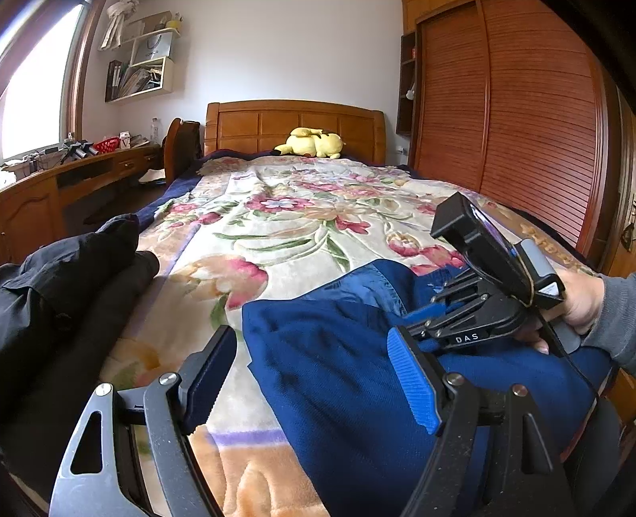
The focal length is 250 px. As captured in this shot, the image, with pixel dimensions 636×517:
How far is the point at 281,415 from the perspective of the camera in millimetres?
131

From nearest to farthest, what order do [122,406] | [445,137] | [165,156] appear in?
[122,406] → [165,156] → [445,137]

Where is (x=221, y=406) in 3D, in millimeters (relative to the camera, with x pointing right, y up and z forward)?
(-76, -116, 159)

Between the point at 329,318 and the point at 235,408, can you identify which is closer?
the point at 235,408

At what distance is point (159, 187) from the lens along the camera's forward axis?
113.4cm

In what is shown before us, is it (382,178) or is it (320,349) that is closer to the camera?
(320,349)

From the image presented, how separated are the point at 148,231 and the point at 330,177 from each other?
0.925 metres

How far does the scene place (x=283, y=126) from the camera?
1.617 m

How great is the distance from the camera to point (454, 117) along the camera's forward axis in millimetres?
1142

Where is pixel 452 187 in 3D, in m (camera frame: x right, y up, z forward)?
(0.593, 0.316, 0.945)

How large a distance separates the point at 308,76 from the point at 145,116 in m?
1.318

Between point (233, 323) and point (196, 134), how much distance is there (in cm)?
150.5

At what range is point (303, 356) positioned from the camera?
176 millimetres

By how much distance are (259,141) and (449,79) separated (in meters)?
1.382

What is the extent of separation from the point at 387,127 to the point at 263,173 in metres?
1.261

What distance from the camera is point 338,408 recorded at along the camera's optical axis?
13.6 cm

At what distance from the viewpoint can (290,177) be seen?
1176 mm

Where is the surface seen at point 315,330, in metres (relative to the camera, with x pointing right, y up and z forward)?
(-0.002, -0.060, 0.200)

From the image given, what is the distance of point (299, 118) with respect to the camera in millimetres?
1622

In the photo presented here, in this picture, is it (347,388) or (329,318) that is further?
(329,318)

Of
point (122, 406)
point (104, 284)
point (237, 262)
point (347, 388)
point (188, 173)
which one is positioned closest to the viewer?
point (122, 406)

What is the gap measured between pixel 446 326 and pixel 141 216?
730mm

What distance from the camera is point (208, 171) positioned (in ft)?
3.967
